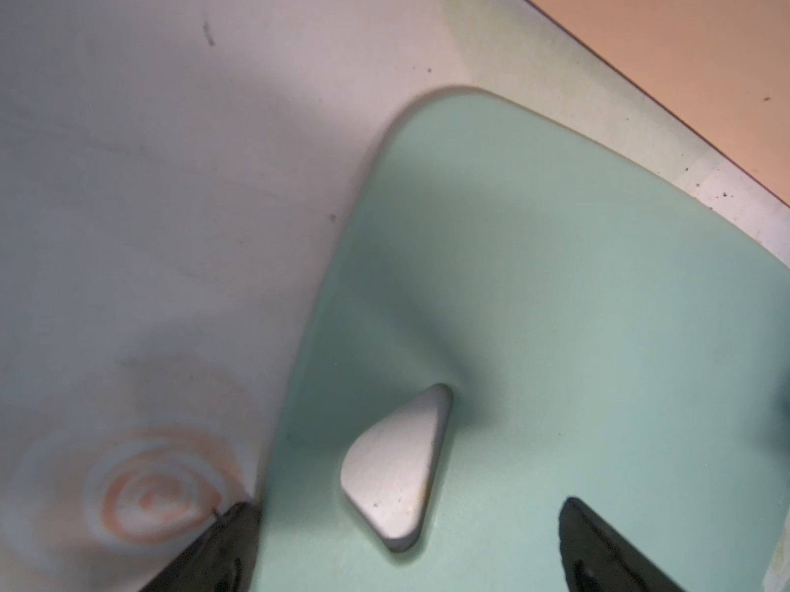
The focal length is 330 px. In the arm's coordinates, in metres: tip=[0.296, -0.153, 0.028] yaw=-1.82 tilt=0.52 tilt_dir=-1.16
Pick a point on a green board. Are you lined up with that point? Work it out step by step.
Green board: pixel (534, 278)
Going straight down, the gripper lands at: (391, 458)
Gap right in the picture ≈ 0.053 m
Gap up in the picture ≈ 0.055 m
Picture right, in the arm's axes = (cos(yaw), sin(yaw)) = (cos(-1.82), sin(-1.82)) = (-0.247, -0.969)
Picture up, in the arm's axes = (-sin(yaw), cos(yaw)) = (0.969, -0.247)
Move = gap right * picture right + gap up * picture up = 0.053 * (-0.247, -0.969) + 0.055 * (0.969, -0.247) = (0.040, -0.065) m
New position = tip + move = (0.296, -0.153) + (0.040, -0.065) = (0.336, -0.218) m
Length of the move = sqrt(0.040^2 + (-0.065)^2) = 0.076 m
Lined up (within 0.02 m)? 0.076 >= 0.02, so no
